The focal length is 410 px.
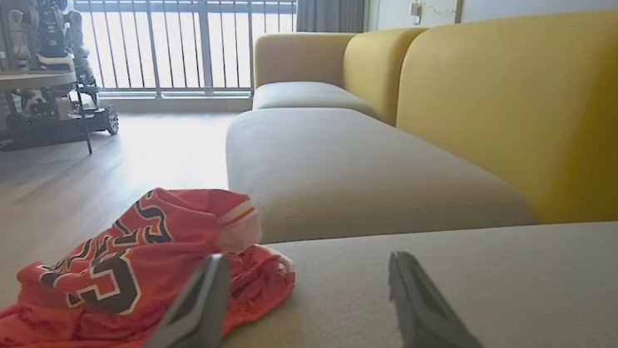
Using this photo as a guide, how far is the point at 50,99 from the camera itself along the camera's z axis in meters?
2.69

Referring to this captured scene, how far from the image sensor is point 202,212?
33.3cm

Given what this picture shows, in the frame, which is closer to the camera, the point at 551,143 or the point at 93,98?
the point at 551,143

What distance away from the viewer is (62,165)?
2.19 meters

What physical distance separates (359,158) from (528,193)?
1.200 ft

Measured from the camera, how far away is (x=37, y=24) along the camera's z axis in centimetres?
256.8

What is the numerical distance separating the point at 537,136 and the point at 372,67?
141.0 centimetres

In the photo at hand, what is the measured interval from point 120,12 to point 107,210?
2.90m

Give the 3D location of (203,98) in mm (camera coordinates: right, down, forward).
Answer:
(-983, -693, 3912)

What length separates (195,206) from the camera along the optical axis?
364mm

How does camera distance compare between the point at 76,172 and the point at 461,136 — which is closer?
the point at 461,136

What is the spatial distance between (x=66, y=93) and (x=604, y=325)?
311.4 cm

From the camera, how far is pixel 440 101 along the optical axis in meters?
1.34

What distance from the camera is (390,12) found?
2.96m

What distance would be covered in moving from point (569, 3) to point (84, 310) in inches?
56.57

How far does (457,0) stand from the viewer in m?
1.94

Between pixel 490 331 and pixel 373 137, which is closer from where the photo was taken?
pixel 490 331

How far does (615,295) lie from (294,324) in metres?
0.31

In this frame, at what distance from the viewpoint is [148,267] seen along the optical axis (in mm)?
293

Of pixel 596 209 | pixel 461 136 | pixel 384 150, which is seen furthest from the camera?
pixel 461 136

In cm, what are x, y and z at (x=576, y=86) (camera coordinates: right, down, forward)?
(48.7, -15.9, 75.7)

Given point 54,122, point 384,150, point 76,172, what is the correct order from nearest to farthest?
point 384,150, point 76,172, point 54,122

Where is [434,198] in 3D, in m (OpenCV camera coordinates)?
(0.233, 0.046, 0.755)
